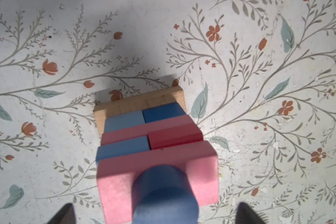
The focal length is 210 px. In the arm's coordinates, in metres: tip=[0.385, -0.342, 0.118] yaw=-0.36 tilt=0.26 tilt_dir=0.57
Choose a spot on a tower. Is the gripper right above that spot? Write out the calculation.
Tower: pixel (159, 158)
Where the gripper would land: (153, 217)
Offset right in the image ≈ 0.007 m
Offset up in the image ≈ 0.016 m
Image right, in the arm's axes = (cos(yaw), sin(yaw)) = (cos(-0.36), sin(-0.36)) = (0.936, -0.352)
Image up, in the arm's axes = (-sin(yaw), cos(yaw)) = (0.352, 0.936)
Move = offset right × image right + offset up × image up = 0.007 × (0.936, -0.352) + 0.016 × (0.352, 0.936) = (0.012, 0.013) m
Goal = tip + move = (0.385, -0.342) + (0.012, 0.013) = (0.397, -0.329) m
Length of the move = √(0.012² + 0.013²) = 0.018 m
Lined up (within 0.02 m)? 0.018 < 0.02, so yes
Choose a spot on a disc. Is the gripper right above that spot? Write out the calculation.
Disc: pixel (164, 209)
Where the gripper would land: (153, 217)
Offset right in the image ≈ 0.005 m
Offset up in the image ≈ 0.005 m
Image right, in the arm's axes = (cos(yaw), sin(yaw)) = (cos(-0.36), sin(-0.36)) = (0.936, -0.352)
Image up, in the arm's axes = (-sin(yaw), cos(yaw)) = (0.352, 0.936)
Move = offset right × image right + offset up × image up = 0.005 × (0.936, -0.352) + 0.005 × (0.352, 0.936) = (0.006, 0.003) m
Goal = tip + move = (0.385, -0.342) + (0.006, 0.003) = (0.391, -0.339) m
Length of the move = √(0.006² + 0.003²) = 0.007 m
Lined up (within 0.02 m)? 0.007 < 0.02, so yes
